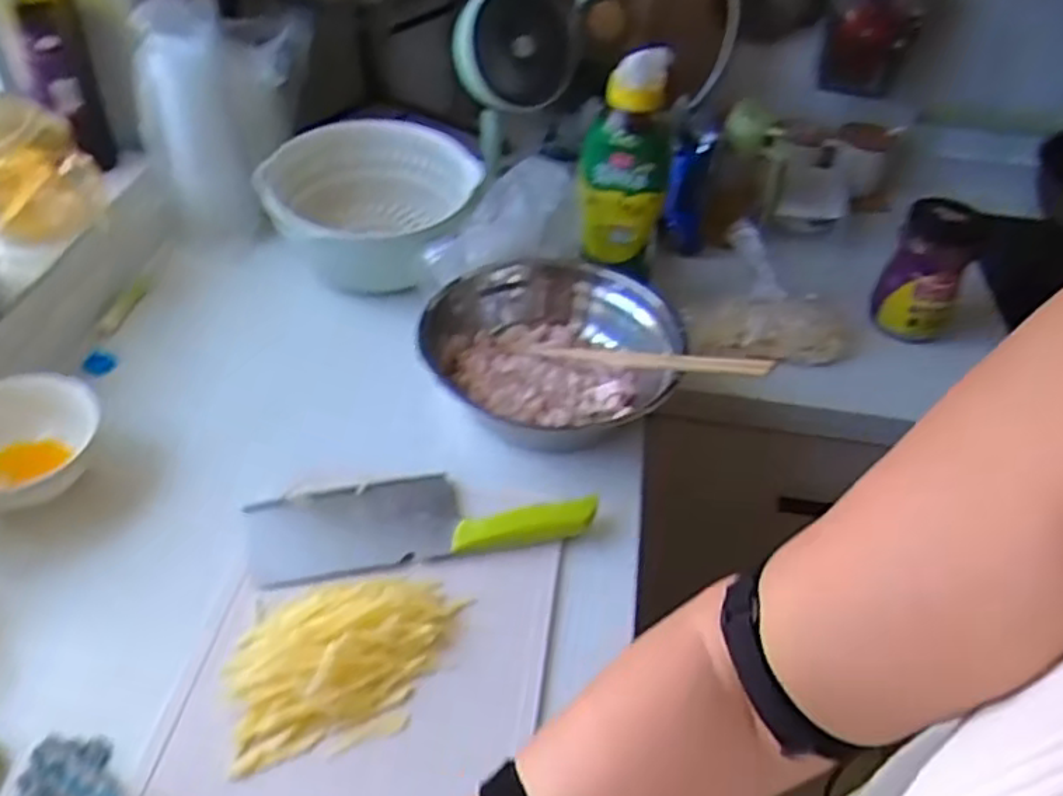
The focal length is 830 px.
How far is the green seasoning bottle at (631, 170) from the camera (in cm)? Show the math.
Edge pixels: (633, 50), (616, 268)
Real size ≈ 23.0 cm
Apparent size = √((633 − 616)² + (268 − 50)²) = 219 px
Distance = focal length × real size / apparent size = 830 × 23.0 / 219 = 87.2 cm
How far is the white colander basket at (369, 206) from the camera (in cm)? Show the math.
Edge pixels: (252, 175), (486, 175)
Real size ≈ 26.5 cm
Apparent size = 486 − 252 = 234 px
Distance = focal length × real size / apparent size = 830 × 26.5 / 234 = 94.0 cm
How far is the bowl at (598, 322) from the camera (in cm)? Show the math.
Edge pixels: (416, 344), (688, 344)
Real size ≈ 26.8 cm
Apparent size = 688 − 416 = 272 px
Distance = focal length × real size / apparent size = 830 × 26.8 / 272 = 81.8 cm
